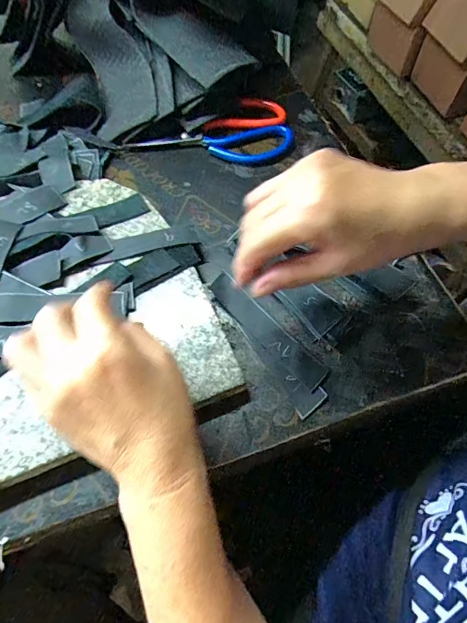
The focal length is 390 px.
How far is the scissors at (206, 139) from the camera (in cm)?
45.2
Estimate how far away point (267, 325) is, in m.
0.324
